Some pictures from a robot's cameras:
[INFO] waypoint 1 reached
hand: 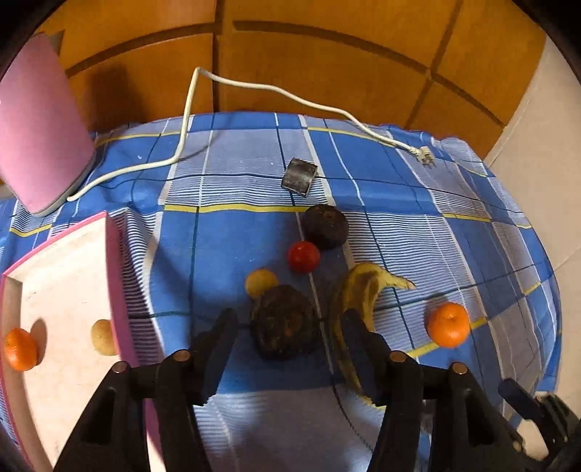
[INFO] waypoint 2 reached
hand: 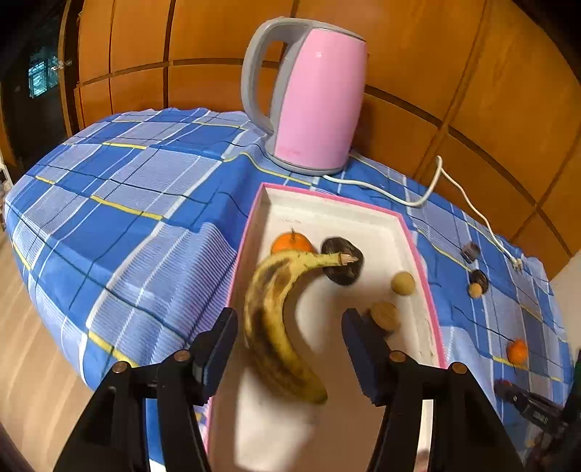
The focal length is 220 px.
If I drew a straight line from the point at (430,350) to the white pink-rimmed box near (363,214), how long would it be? 184 mm
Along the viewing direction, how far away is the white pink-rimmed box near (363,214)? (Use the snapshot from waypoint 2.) 275 mm
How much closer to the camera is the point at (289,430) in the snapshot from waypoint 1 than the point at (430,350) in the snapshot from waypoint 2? 70 mm
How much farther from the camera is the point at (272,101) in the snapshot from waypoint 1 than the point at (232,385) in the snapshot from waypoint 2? 171 mm
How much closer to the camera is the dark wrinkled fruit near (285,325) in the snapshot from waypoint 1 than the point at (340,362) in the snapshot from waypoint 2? 36 mm
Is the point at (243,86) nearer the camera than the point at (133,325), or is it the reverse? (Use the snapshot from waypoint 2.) the point at (133,325)
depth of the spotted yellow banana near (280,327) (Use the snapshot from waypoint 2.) 150 mm
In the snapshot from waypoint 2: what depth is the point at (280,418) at 131 mm
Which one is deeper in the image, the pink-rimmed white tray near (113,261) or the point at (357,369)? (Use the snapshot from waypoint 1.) the pink-rimmed white tray near (113,261)
